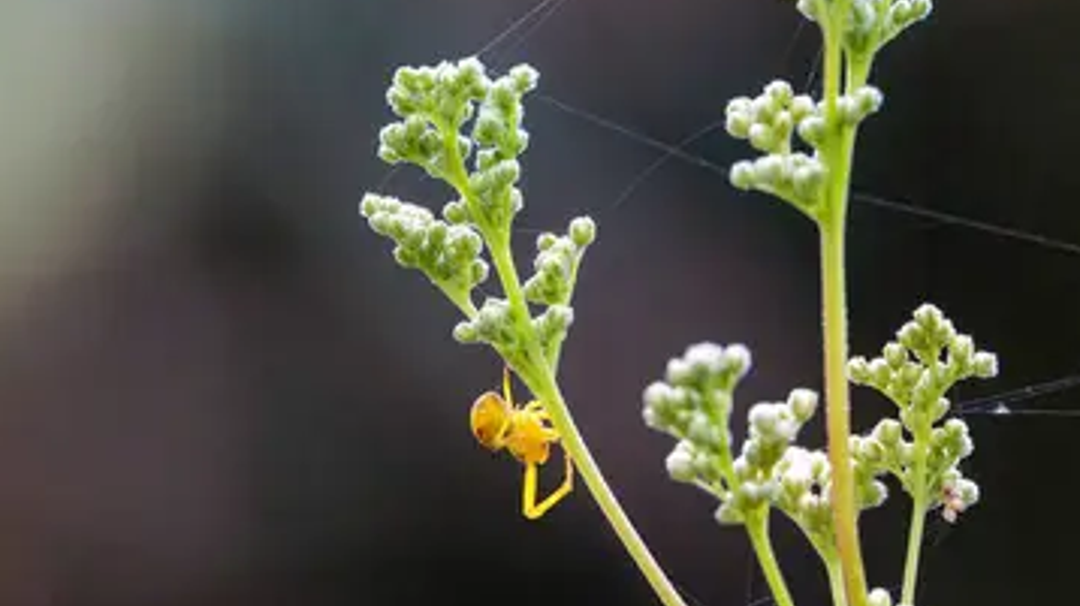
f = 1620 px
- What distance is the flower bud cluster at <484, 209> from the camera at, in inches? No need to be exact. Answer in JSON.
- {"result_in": 3}
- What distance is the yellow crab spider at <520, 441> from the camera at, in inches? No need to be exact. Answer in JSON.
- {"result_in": 4}
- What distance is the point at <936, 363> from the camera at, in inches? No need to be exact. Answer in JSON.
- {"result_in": 3}
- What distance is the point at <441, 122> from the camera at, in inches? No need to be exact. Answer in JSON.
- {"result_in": 3}
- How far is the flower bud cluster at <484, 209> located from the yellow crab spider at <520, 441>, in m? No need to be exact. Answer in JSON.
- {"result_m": 0.03}
